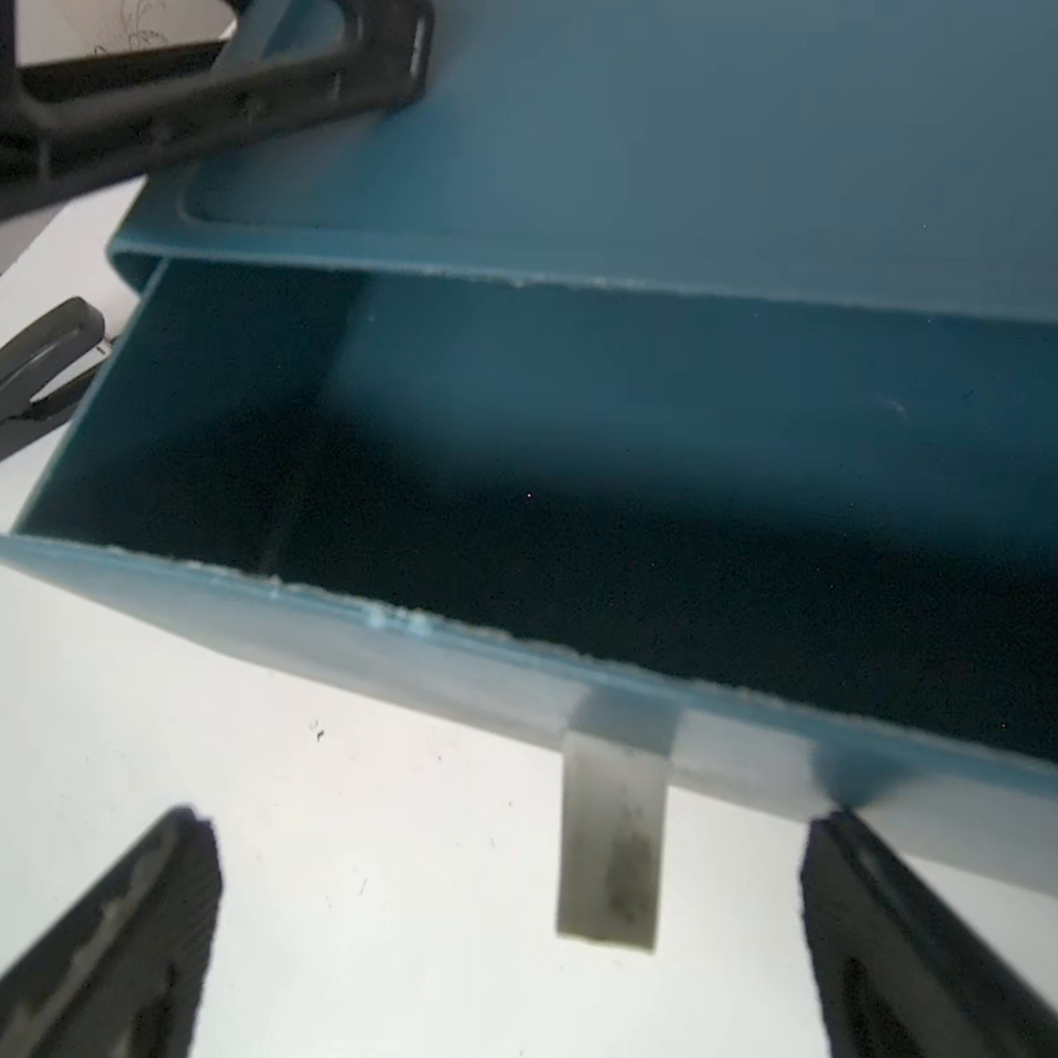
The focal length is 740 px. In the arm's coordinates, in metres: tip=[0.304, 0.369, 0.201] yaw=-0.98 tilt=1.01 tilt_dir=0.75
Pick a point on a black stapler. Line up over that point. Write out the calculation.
Black stapler: pixel (22, 384)
Spot straight below the gripper: (621, 880)
Offset right in the picture: about -0.294 m
Offset up in the picture: about 0.209 m
Picture right, in the arm's axes = (cos(yaw), sin(yaw)) = (cos(-0.98), sin(-0.98)) = (0.557, -0.830)
Picture up, in the arm's axes = (-sin(yaw), cos(yaw)) = (0.830, 0.557)
Move = offset right * picture right + offset up * picture up = -0.294 * (0.557, -0.830) + 0.209 * (0.830, 0.557) = (0.010, 0.360) m
New position = tip + move = (0.304, 0.369) + (0.010, 0.360) = (0.314, 0.729) m
Length of the move = sqrt(0.010^2 + 0.360^2) = 0.360 m
Lined up before moving (within 0.02 m)? 0.360 >= 0.02, so no
